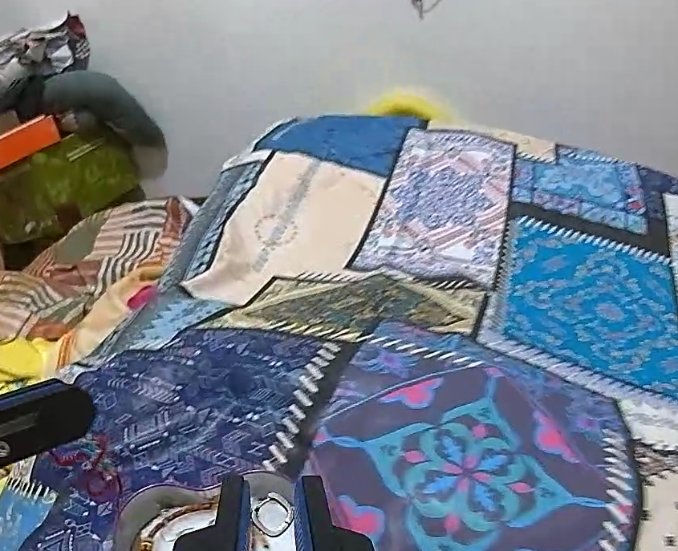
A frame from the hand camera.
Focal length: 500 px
depth difference (the spot at (148,55) farther than the spot at (465,2)) = 1.2 feet
3D dist the spot at (457,15) to the spot at (148,55) = 3.3 feet
range to the spot at (158,123) = 5.5 feet
lens-to-spot at (8,550) distance = 0.7 feet
distance camera to the spot at (415,86) = 4.4 feet
depth of the spot at (457,15) = 3.9 feet
